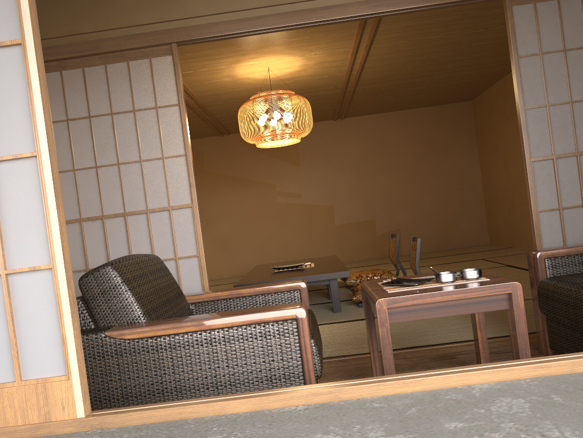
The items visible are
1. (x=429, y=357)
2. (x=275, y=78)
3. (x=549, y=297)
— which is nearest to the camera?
(x=549, y=297)

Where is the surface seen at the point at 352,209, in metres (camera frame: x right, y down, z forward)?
(1.07, -0.34, 8.81)

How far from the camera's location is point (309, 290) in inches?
237

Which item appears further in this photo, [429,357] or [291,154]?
[291,154]

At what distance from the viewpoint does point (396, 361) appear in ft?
9.02

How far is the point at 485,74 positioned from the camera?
22.9 feet

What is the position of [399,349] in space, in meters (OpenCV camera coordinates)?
(0.63, 0.71, 2.97)

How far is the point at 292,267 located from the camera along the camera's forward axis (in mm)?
5141

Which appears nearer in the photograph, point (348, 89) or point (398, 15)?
point (398, 15)

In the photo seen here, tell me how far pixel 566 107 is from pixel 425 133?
5569mm

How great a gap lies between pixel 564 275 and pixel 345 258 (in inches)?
254

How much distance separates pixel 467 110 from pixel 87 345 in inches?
326

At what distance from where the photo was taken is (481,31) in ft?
16.8

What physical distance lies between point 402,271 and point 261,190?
3.93 meters

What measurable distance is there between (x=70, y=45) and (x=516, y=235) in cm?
667

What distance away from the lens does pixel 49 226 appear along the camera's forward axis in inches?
49.9

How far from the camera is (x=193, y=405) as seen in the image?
1.26 metres

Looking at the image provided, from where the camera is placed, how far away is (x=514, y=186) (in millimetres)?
7418

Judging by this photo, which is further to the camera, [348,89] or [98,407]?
[348,89]

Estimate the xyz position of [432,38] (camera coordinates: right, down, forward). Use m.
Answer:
(1.44, -1.95, 5.16)

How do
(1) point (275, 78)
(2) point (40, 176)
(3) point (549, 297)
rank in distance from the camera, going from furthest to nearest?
1. (1) point (275, 78)
2. (3) point (549, 297)
3. (2) point (40, 176)

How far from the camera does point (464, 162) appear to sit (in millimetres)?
8742

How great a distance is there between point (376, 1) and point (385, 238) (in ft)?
20.5
